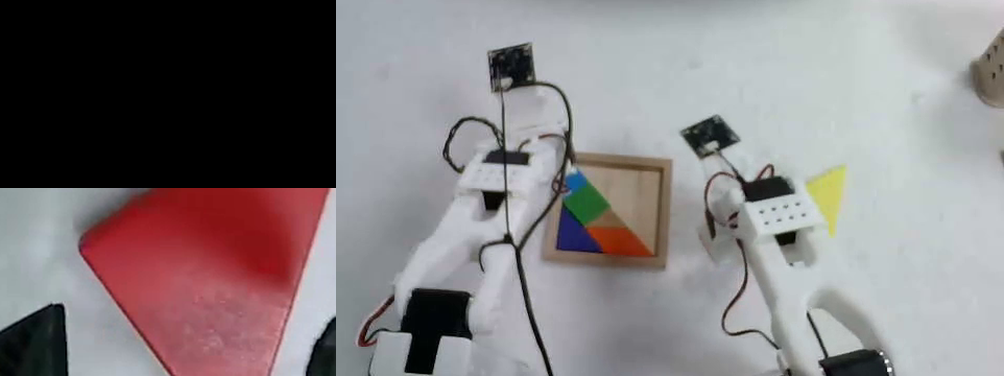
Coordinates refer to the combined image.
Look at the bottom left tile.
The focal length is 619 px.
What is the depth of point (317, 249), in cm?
15.1
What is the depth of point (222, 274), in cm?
14.9
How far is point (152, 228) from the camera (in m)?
0.146
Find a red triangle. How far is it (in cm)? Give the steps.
Location: (224, 278)
Opposite edges: (122, 207), (305, 265)
Size in the image = √((305 - 122)² + (265 - 207)²) = 192 px
Real size ≈ 4.6 cm
Depth = focal length · real size / size in the image = 619 · 4.6 / 192 = 14.8 cm
